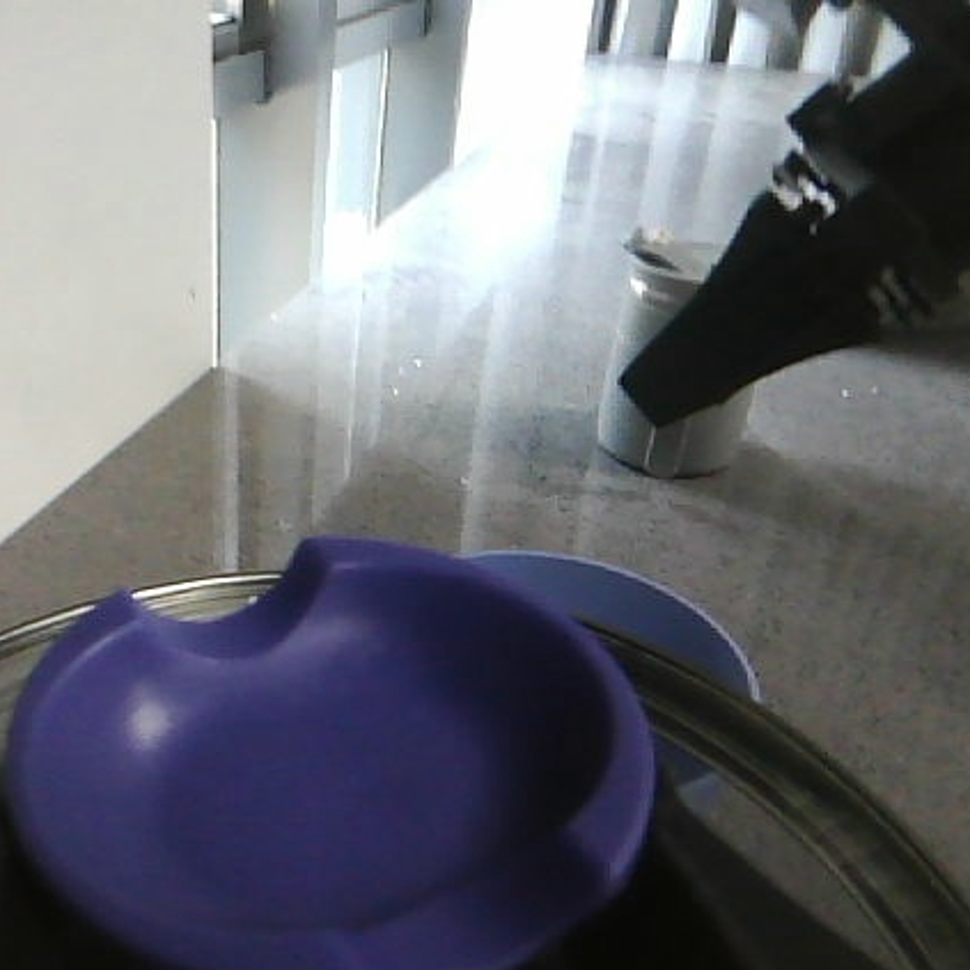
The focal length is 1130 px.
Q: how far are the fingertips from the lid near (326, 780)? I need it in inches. 0.4 in.
